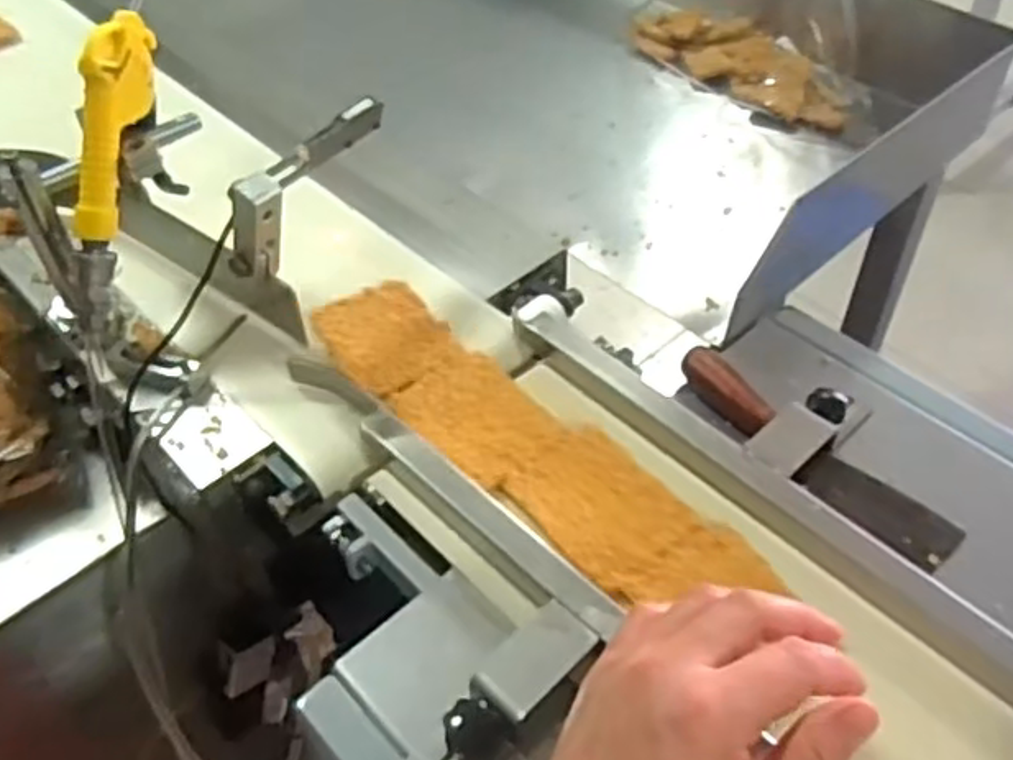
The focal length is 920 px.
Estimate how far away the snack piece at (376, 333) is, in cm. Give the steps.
Edges: (338, 299), (404, 389)
Real span ≈ 7.1 cm
Apparent span = √((404 − 338)² + (389 − 299)²) = 112 px
Distance from the camera = focal length × real span ÷ apparent span = 920 × 7.1 ÷ 112 = 58.3 cm
